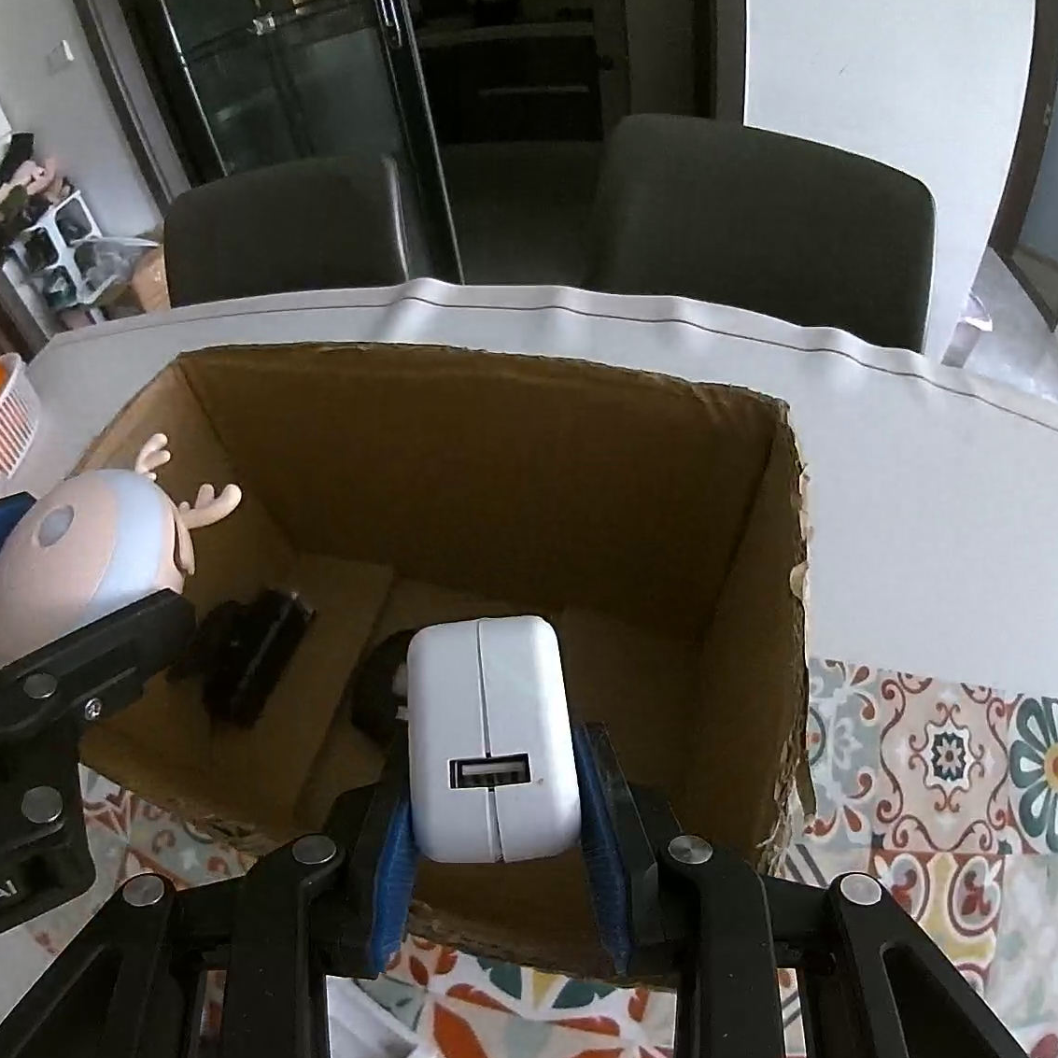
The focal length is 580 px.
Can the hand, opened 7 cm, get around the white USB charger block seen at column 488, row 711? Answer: yes
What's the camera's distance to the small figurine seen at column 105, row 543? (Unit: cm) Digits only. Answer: 11.3
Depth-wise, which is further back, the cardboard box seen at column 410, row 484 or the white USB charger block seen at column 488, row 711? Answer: cardboard box
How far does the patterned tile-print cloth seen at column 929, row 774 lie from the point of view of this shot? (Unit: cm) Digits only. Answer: 21.6
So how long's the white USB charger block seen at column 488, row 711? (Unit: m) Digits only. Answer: 0.043
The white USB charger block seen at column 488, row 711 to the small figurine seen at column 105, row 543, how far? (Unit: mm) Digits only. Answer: 98
